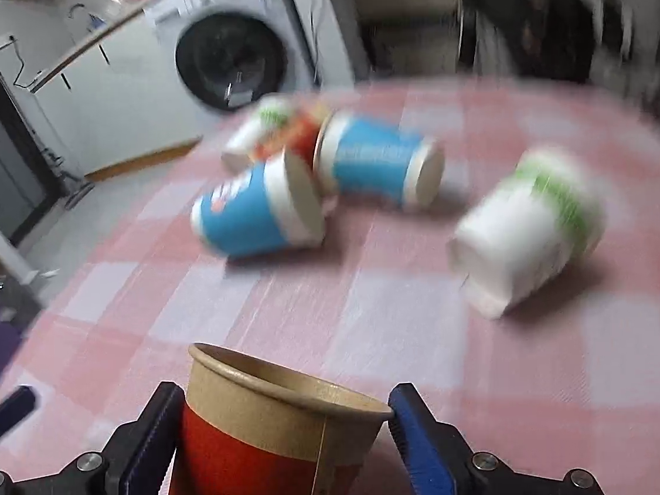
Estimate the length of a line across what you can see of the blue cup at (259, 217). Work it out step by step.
Actual span ~ 6.0 cm
Opposite edges: (239, 175), (275, 250)
Apparent span = sqrt((275 - 239)**2 + (250 - 175)**2) = 83 px
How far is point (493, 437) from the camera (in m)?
0.141
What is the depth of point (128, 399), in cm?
22.9
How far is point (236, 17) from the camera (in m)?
1.031
